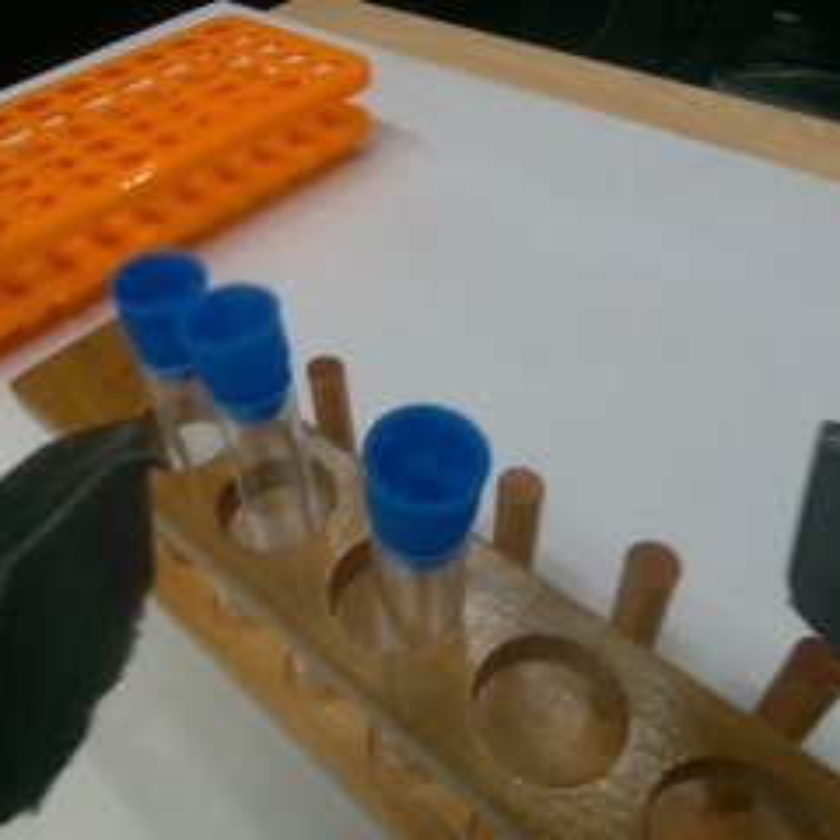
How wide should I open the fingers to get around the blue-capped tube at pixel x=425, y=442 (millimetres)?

About 13 millimetres, judging by the image.

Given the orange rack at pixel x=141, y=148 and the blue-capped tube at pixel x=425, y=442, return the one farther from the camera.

It's the orange rack.

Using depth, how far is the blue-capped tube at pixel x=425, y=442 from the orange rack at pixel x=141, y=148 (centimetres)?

Roughly 28.4 centimetres in a straight line.

